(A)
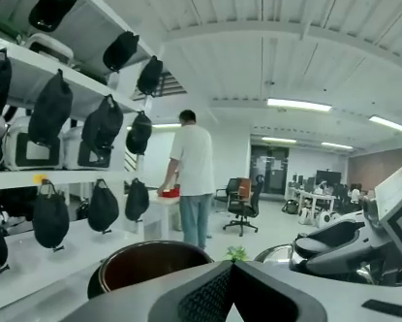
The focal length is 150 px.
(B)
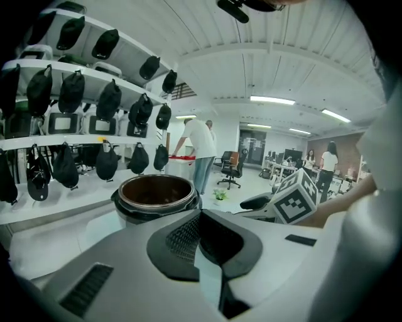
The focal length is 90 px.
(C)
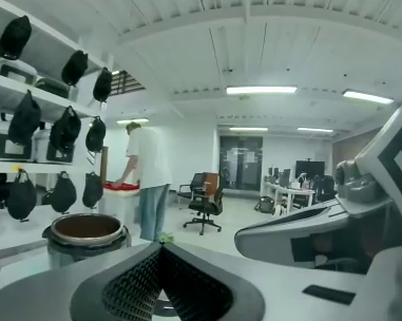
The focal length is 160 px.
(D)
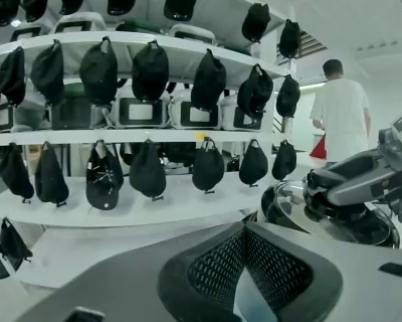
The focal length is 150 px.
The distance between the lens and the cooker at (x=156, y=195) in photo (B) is 33.9 centimetres.
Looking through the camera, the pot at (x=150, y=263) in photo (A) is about 31.1 centimetres away.
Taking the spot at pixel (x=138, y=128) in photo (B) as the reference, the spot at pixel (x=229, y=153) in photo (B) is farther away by 314.8 centimetres.
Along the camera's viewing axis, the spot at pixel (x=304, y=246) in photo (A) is 16.4 centimetres out.
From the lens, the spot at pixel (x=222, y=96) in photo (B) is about 285.7 centimetres away.
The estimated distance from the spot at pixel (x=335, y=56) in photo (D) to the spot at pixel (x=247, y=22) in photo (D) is 349.4 centimetres.
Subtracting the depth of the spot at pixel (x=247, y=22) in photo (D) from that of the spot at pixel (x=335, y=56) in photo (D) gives 147.9 centimetres.
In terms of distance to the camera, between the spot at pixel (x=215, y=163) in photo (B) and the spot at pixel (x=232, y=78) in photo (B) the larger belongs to the spot at pixel (x=215, y=163) in photo (B).
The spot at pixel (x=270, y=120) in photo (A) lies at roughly 401.8 centimetres from the camera.
